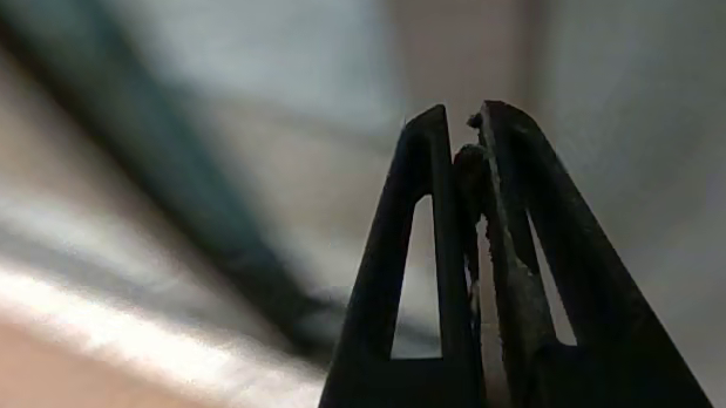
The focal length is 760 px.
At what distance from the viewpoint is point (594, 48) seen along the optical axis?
1.335 meters

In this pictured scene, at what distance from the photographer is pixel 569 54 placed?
134.2 cm

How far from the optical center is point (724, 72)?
126.1 centimetres

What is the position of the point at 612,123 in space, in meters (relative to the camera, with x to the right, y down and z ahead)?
(0.432, -0.138, 1.270)

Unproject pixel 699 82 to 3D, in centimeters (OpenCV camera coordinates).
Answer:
(58.7, -21.1, 126.3)

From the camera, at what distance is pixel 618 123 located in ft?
4.157

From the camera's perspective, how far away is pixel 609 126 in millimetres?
1270

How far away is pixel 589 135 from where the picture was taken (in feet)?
4.166

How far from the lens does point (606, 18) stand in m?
1.357

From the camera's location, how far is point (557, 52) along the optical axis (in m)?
1.348

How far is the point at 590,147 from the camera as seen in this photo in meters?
1.262

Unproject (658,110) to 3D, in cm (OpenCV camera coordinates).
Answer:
(51.1, -16.0, 126.0)
